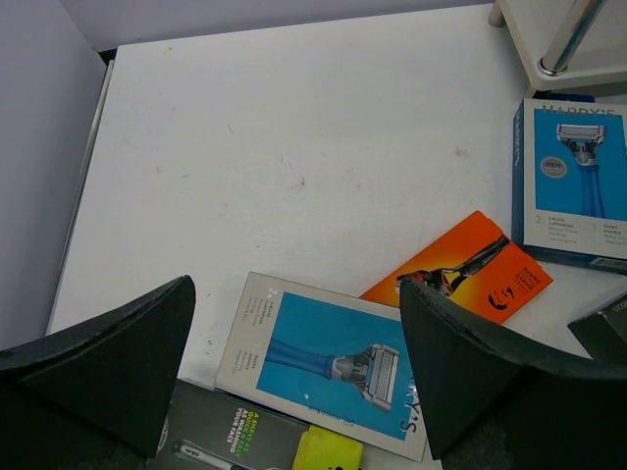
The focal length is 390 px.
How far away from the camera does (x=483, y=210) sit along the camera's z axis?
43.0cm

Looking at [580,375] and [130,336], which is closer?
[580,375]

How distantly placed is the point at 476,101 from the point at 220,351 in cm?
43.1

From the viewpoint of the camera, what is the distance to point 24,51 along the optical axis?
47.3cm

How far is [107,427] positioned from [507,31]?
0.638 meters

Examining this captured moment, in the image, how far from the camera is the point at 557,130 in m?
0.422

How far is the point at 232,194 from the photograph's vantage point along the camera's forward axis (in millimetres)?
472

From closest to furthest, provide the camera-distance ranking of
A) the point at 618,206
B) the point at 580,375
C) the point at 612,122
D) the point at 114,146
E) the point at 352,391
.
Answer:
the point at 580,375 → the point at 352,391 → the point at 618,206 → the point at 612,122 → the point at 114,146

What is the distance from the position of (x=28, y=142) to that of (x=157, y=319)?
492 millimetres

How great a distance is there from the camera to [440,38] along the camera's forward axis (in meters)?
0.541

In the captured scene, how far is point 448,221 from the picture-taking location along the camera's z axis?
42.9 centimetres

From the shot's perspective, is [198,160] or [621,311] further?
[198,160]

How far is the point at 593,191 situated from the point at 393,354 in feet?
0.880

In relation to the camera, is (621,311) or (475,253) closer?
(621,311)

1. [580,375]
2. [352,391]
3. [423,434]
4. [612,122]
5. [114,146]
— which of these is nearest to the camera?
[580,375]

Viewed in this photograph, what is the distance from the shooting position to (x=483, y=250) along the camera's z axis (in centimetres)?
38.4

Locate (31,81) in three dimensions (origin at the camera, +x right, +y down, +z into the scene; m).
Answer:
(-0.357, -0.194, 0.483)

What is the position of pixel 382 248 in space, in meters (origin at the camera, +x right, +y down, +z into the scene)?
(0.075, 0.015, 0.424)

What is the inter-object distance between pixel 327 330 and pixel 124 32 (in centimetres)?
56.0

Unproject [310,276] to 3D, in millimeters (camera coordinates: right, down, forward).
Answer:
(-3, 45, 419)

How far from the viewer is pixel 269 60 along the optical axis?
22.01 inches

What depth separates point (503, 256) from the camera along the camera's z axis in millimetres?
379

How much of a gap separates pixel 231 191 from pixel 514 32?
15.46 inches
